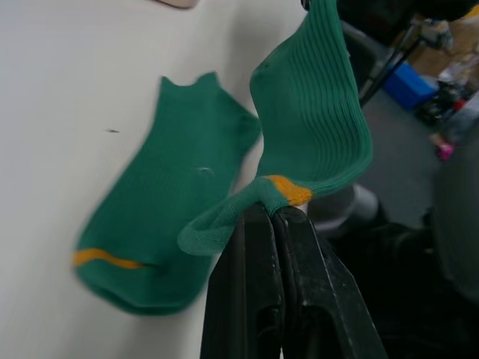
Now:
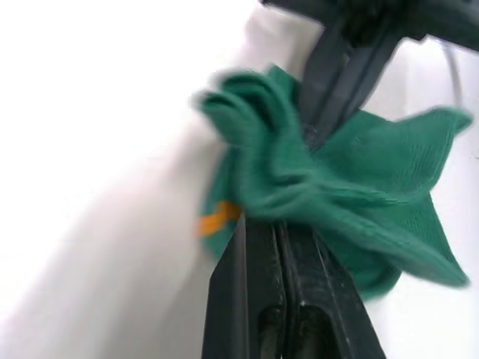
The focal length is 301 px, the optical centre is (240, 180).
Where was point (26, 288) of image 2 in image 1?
out of view
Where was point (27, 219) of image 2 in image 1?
out of view
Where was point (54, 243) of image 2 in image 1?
out of view
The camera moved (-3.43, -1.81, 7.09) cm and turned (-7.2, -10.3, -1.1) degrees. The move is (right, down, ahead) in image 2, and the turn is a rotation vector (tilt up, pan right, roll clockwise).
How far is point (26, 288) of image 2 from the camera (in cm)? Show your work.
Same point in image 1: out of view, so can't triangulate
Depth by eye ~ 10.6 cm
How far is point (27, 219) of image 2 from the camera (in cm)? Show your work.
Same point in image 1: out of view, so can't triangulate
Depth by eye ~ 11.8 cm
